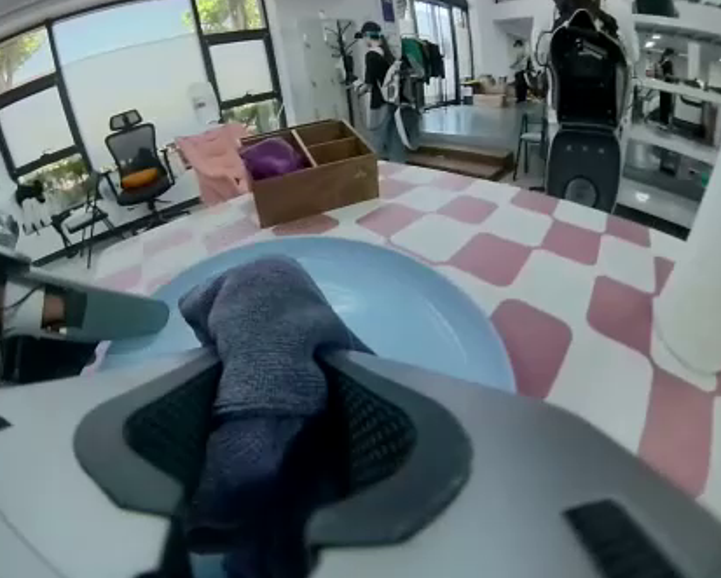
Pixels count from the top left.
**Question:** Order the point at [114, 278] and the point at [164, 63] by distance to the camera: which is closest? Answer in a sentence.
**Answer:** Between the point at [114, 278] and the point at [164, 63], the one more in the foreground is the point at [114, 278].

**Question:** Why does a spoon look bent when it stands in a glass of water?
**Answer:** Light changes direction as it passes between water and air, which is called refraction.

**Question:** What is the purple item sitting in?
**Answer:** The brown divided box

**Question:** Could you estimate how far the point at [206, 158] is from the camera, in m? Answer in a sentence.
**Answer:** Measured from the camera, the point at [206, 158] is 1.60 meters away.

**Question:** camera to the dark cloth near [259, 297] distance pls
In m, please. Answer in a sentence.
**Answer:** The z-distance from the camera to the dark cloth near [259, 297] is 0.10 meters.

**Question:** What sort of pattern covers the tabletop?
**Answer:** It has a pink and white checkered pattern.

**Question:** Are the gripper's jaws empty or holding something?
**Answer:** Holding something

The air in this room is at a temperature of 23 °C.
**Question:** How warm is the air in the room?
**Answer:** The air in the room is at 23 °C.

